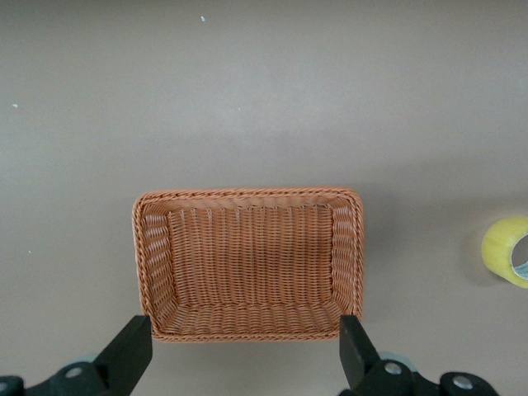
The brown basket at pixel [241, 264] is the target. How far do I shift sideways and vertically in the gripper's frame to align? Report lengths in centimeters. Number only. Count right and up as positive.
[-3.3, -7.7]
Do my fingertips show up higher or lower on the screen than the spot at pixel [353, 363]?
higher
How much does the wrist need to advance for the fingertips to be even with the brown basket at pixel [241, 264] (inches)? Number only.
14.6
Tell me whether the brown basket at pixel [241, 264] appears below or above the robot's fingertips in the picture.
above
